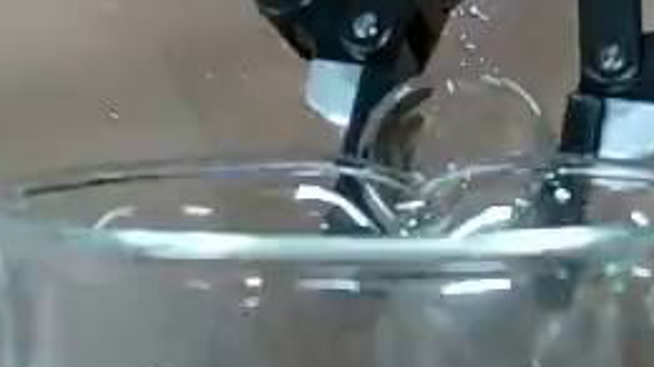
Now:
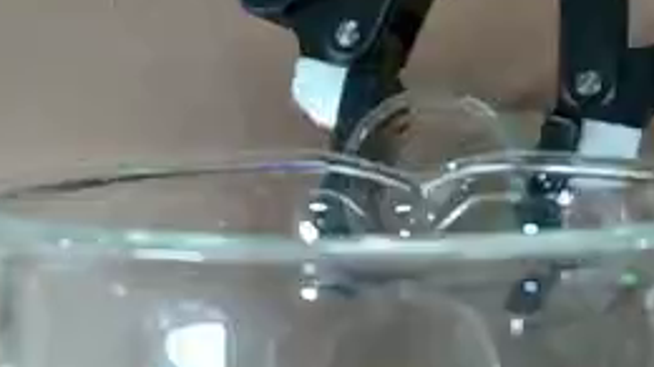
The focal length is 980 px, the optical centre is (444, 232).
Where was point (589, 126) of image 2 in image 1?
[613, 106]
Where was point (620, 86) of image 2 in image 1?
[642, 63]
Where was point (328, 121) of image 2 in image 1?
[340, 120]
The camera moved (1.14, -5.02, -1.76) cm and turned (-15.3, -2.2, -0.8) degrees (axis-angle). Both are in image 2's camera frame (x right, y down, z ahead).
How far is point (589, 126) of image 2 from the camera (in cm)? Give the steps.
In image 1: (613, 106)
Lens distortion: small
Without the rotation = (613, 106) rotated by (15.3, 2.2, 0.8) degrees = (670, -176)
Shift in y = -176 - 126 = -302 px
Pixels from centre = -176 - 232 = -408 px
Depth = (focal length × move down - pixels from centre × move ahead) / shift = (980 × (-5.02) - (-408) × (-1.76)) / (-302) = (-4919.6 - 718.08) / (-302) = -5637.68 / (-302) = 18.7 cm
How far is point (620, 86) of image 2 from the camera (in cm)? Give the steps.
In image 1: (642, 63)
Lens distortion: small
Without the rotation = (642, 63) rotated by (15.3, 2.2, 0.8) degrees = (706, -226)
Shift in y = -226 - 86 = -312 px
Pixels from centre = -226 - 232 = -458 px
Depth = (focal length × move down - pixels from centre × move ahead) / shift = (980 × (-5.02) - (-458) × (-1.76)) / (-312) = (-4919.6 - 806.08) / (-312) = -5725.68 / (-312) = 18.4 cm
